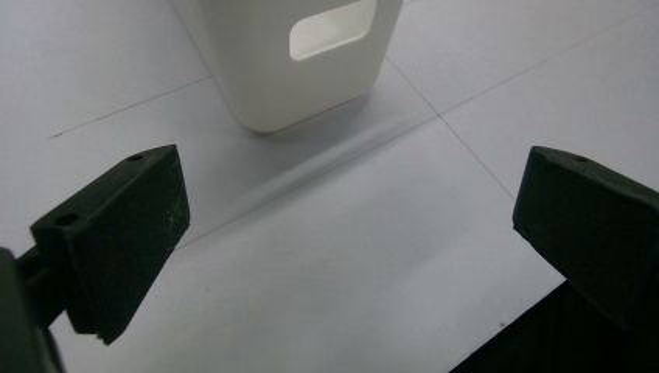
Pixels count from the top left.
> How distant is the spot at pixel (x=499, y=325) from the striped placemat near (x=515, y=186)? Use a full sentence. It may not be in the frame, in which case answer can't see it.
can't see it
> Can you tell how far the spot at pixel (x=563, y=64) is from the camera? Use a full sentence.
The distance from the camera to the spot at pixel (x=563, y=64) is 23.0 centimeters.
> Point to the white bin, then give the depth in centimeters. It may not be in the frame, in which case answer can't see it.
(x=296, y=53), 14.4 centimeters
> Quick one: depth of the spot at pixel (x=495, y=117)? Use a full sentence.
Looking through the camera, the spot at pixel (x=495, y=117) is about 20.6 centimeters away.
